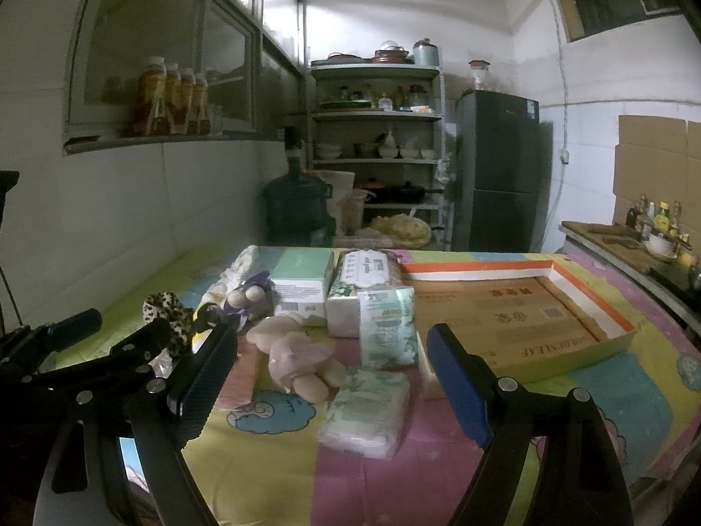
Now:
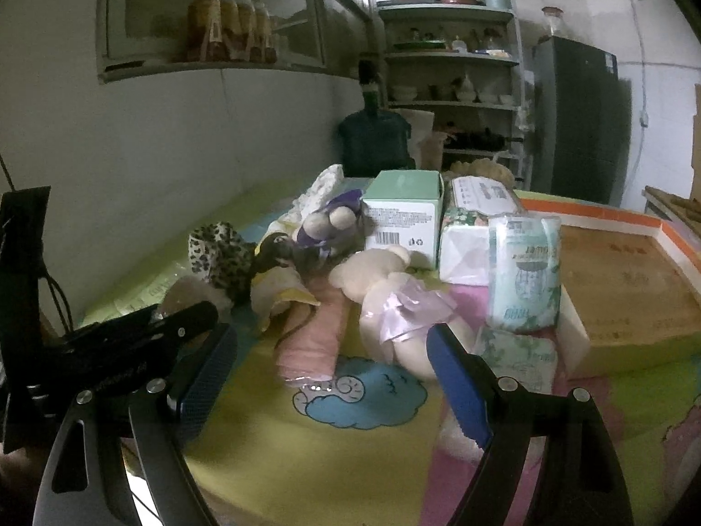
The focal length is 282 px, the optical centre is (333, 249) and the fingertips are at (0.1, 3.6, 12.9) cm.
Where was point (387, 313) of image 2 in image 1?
[284, 360]
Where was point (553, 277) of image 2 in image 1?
[407, 329]
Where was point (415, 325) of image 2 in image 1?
[302, 367]
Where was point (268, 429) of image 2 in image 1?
[212, 437]
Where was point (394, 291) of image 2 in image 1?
[289, 346]
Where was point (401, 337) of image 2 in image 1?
[292, 376]
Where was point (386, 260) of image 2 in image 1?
[285, 323]
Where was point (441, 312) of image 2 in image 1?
[319, 358]
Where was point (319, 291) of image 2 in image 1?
[241, 345]
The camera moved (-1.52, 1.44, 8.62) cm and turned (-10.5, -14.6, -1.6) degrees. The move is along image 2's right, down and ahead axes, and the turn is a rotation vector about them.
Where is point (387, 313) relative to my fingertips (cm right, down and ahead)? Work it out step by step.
Same point in image 1: (284, 360)
Lens distortion: too large to triangulate
Estimated depth ~ 15.1 cm
Right of the camera ~ 3.0 cm
Down from the camera ~ 3.6 cm
From the fingertips = (right, down, depth) - fingertips = (3.0, 3.6, 15.1) - (0.1, 3.6, 12.9) = (2.9, 0.0, 2.2) cm
Between the fingers? no
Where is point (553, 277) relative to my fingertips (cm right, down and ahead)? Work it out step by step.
Same point in image 1: (407, 329)
Lens distortion: too large to triangulate
Estimated depth ~ 13.5 cm
Right of the camera ~ 13.7 cm
Down from the camera ~ 1.7 cm
From the fingertips = (right, down, depth) - fingertips = (13.7, 1.7, 13.5) - (0.1, 3.6, 12.9) = (13.6, -1.9, 0.6) cm
Between the fingers? no
